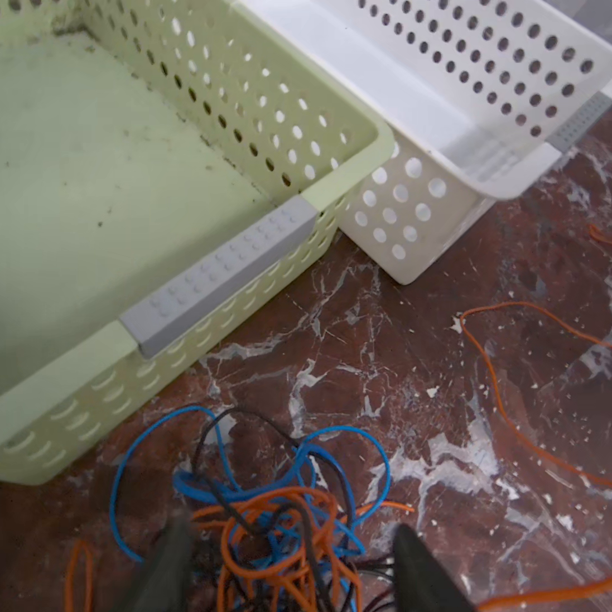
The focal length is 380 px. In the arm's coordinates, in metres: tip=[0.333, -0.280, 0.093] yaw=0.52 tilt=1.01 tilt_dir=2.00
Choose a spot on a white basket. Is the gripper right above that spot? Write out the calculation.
White basket: at (490, 80)
Going straight down, the gripper lands at: (264, 554)
Offset right in the picture ≈ 0.173 m
Offset up in the picture ≈ 0.322 m
Picture right, in the arm's axes = (cos(yaw), sin(yaw)) = (cos(0.52), sin(0.52)) = (0.868, 0.497)
Picture up, in the arm's axes = (-sin(yaw), cos(yaw)) = (-0.497, 0.868)
Move = offset right × picture right + offset up × picture up = 0.173 × (0.868, 0.497) + 0.322 × (-0.497, 0.868) = (-0.010, 0.365) m
New position = tip + move = (0.333, -0.280) + (-0.010, 0.365) = (0.323, 0.085) m
Length of the move = √((-0.010)² + 0.365²) = 0.365 m
Lined up (within 0.02 m)? 0.365 ≥ 0.02, so no
